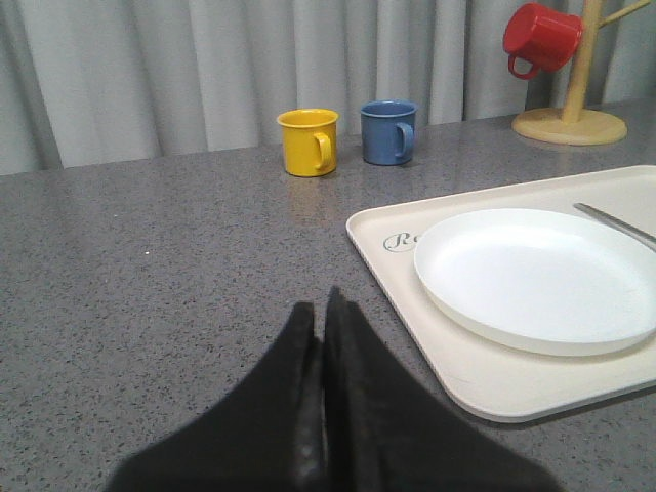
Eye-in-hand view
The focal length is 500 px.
[request] What distance separates the surface at (67, 219) from the camera? A rough figure will do.
[reply] about 22 inches
[request] How far back from the lens is the surface at (120, 283)? A rough figure will do.
[reply] about 17 inches
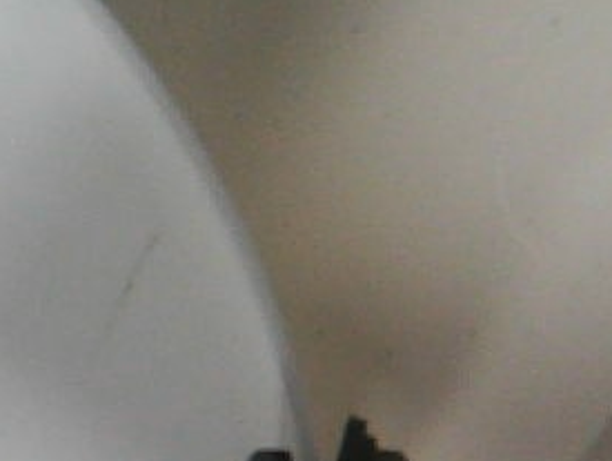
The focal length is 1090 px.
[request] What distance separates the surface at (357, 359) from the camera? A rough figure will do.
[reply] about 6 inches
[request] How far back from the lens is the surface at (23, 446)? A rough figure will do.
[reply] about 6 inches
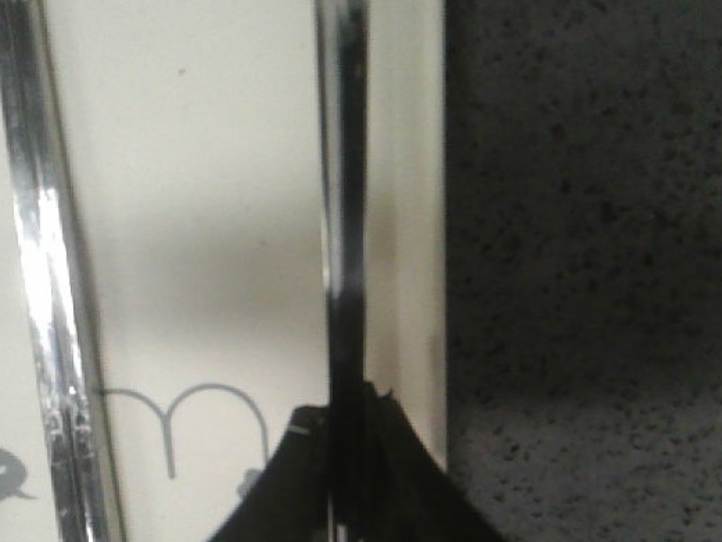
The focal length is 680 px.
[request] What distance separates the surface at (719, 214) from the camera? A rough figure will do.
[reply] about 6 inches
[request] How far back from the lens is the surface at (534, 508)? A rough figure will do.
[reply] about 6 inches
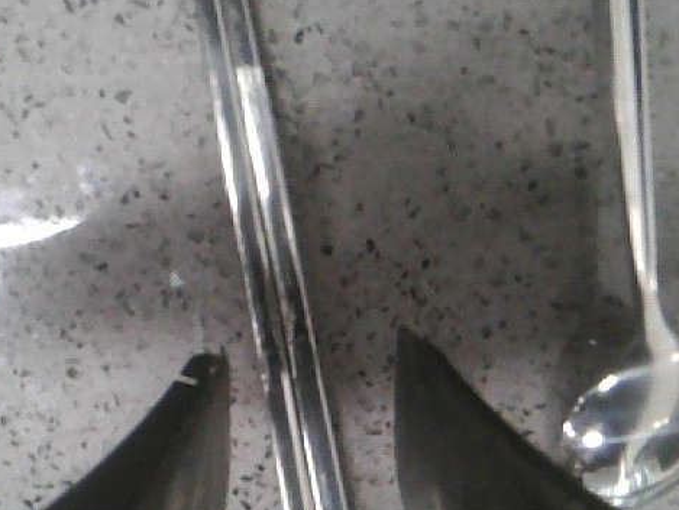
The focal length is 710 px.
[request] What distance separates the surface at (142, 96) from the camera? A rough figure will do.
[reply] about 5 inches
[request] How far back from the lens is the surface at (243, 176)? A rough figure will do.
[reply] about 5 inches
